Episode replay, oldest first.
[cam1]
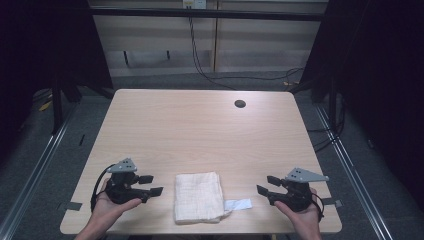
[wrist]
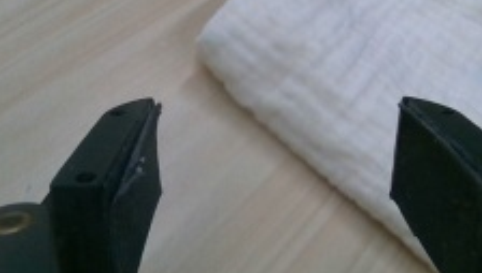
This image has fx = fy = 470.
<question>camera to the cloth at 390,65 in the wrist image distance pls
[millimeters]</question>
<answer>Around 207 millimeters</answer>
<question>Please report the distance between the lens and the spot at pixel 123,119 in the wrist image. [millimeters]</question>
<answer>Around 91 millimeters</answer>
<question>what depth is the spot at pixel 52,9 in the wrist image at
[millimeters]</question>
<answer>Around 191 millimeters</answer>
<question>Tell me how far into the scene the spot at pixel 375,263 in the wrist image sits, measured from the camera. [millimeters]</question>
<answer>Around 184 millimeters</answer>
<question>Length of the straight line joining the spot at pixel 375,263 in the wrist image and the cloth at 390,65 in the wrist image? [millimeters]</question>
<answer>Around 85 millimeters</answer>
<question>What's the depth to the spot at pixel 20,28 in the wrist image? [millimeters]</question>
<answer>Around 183 millimeters</answer>
